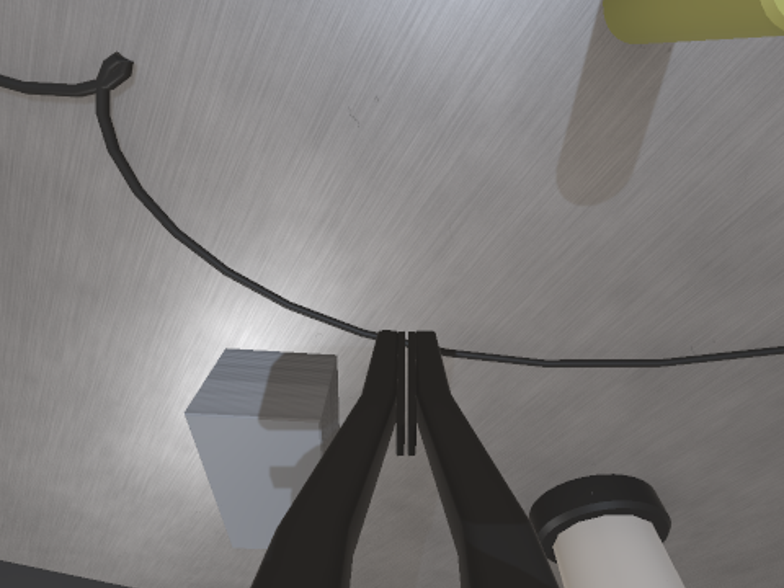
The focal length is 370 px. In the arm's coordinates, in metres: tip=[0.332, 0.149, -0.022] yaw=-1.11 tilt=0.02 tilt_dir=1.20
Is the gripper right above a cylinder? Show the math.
Cylinder: at (717, 4)
Going straight down, the gripper lands at: (409, 231)
Gap right in the image ≈ 0.060 m
Gap up in the image ≈ 0.072 m
Image right, in the arm's axes = (cos(yaw), sin(yaw)) = (cos(-1.11), sin(-1.11)) = (0.445, -0.896)
Image up, in the arm's axes = (-sin(yaw), cos(yaw)) = (0.896, 0.445)
Move = gap right × image right + gap up × image up = 0.060 × (0.445, -0.896) + 0.072 × (0.896, 0.445) = (0.091, -0.022) m
Target = tip + move = (0.332, 0.149) + (0.091, -0.022) = (0.423, 0.127) m
Distance to move = √(0.091² + (-0.022)²) = 0.094 m
Lined up (within 0.02 m)? 0.094 ≥ 0.02, so no
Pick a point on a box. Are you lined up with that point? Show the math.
Box: at (263, 433)
Going straight down, the gripper lands at: (409, 231)
Gap right in the image ≈ -0.060 m
Gap up in the image ≈ -0.075 m
Image right, in the arm's axes = (cos(yaw), sin(yaw)) = (cos(-1.11), sin(-1.11)) = (0.445, -0.896)
Image up, in the arm's axes = (-sin(yaw), cos(yaw)) = (0.896, 0.445)
Move = gap right × image right + gap up × image up = -0.060 × (0.445, -0.896) + (-0.075) × (0.896, 0.445) = (-0.094, 0.020) m
Target = tip + move = (0.332, 0.149) + (-0.094, 0.020) = (0.238, 0.169) m
Distance to move = √((-0.094)² + 0.020²) = 0.096 m
Lined up (within 0.02 m)? 0.096 ≥ 0.02, so no
